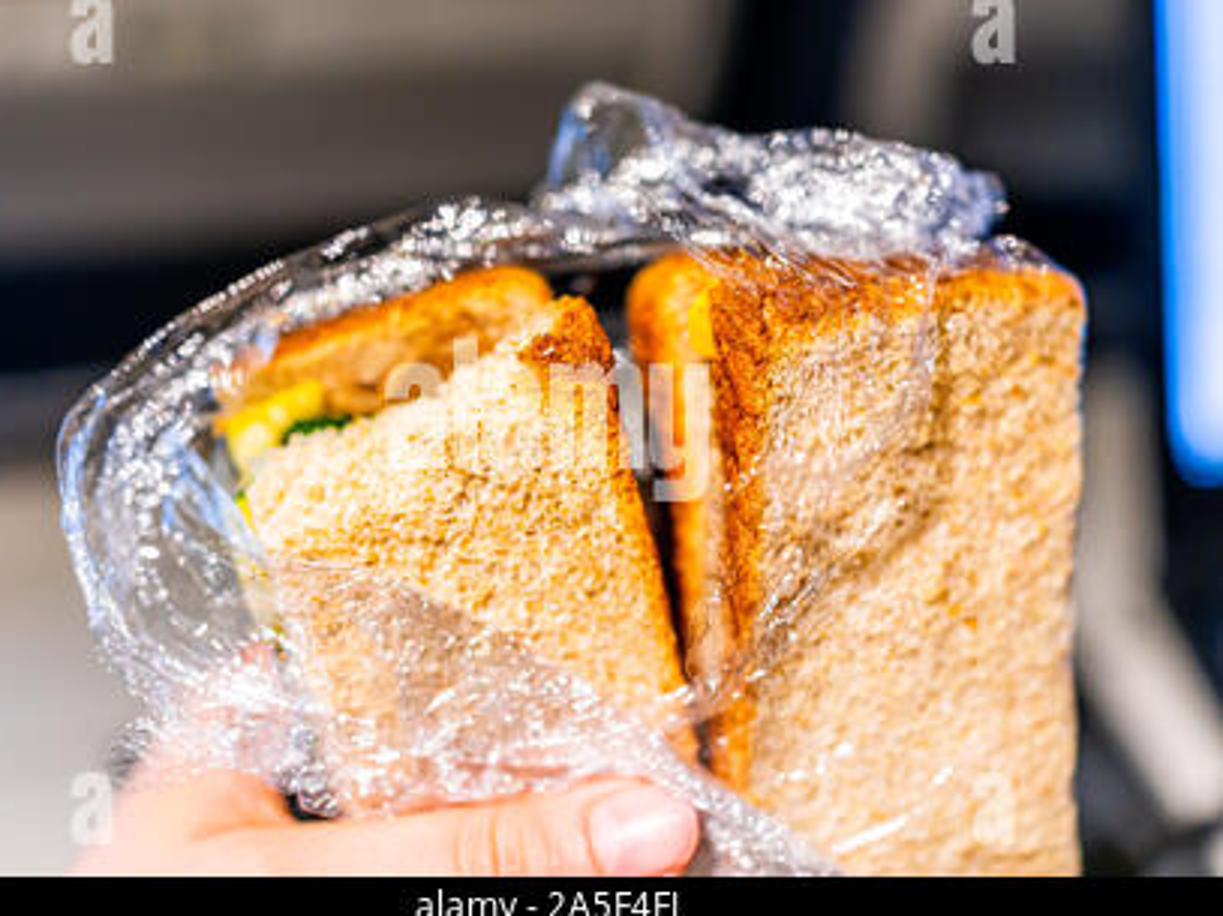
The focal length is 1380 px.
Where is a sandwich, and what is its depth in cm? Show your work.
Location: (881, 548)
Edge pixels: (827, 265), (942, 872)
Apparent span = √((942 − 827)² + (872 − 265)²) = 618 px
Actual span ≈ 11.2 cm
Distance = focal length × actual span ÷ apparent span = 1380 × 11.2 ÷ 618 = 25.0 cm
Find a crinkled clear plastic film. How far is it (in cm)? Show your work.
Location: (413, 653)
Edge pixels: (133, 689), (990, 184)
Apparent span = √((990 − 133)² + (689 − 184)²) = 995 px
Actual span ≈ 17.5 cm
Distance = focal length × actual span ÷ apparent span = 1380 × 17.5 ÷ 995 = 24.3 cm
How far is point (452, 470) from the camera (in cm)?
22.1
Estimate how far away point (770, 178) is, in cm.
24.9
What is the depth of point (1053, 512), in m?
0.258
